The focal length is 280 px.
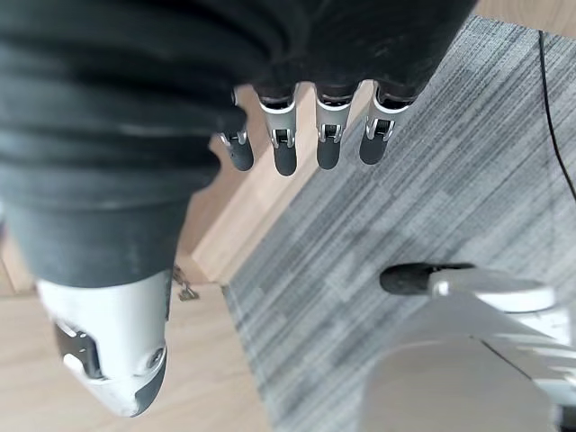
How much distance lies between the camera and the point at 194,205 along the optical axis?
0.803 metres

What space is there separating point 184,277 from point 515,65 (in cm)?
83.0

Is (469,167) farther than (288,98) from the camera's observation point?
Yes

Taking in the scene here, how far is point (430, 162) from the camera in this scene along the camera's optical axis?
0.599 metres

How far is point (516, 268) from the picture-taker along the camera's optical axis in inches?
20.38

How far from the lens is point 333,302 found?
0.670 metres

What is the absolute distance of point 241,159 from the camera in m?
0.171

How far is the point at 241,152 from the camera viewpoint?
164 millimetres

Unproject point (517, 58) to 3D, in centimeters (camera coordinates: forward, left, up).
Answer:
(54.2, -47.2, 33.2)

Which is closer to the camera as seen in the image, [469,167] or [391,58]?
[391,58]

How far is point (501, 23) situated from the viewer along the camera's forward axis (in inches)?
21.90

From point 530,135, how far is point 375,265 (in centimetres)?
37.2

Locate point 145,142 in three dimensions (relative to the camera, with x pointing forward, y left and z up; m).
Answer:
(0.045, 0.020, 0.014)

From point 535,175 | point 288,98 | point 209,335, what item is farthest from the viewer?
point 209,335

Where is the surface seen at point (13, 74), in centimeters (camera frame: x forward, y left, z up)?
(3.5, 3.3, 2.0)

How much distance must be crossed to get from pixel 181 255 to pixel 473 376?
2.347 feet

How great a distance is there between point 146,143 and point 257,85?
0.117 feet

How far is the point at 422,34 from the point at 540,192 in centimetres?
63.9

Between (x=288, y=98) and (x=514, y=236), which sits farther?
(x=514, y=236)

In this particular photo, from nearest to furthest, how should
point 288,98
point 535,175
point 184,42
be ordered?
point 184,42 → point 288,98 → point 535,175

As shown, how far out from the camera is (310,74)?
0.068 metres

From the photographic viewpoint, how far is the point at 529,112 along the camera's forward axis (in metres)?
0.527

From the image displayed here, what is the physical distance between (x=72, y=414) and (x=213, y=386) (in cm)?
26.4
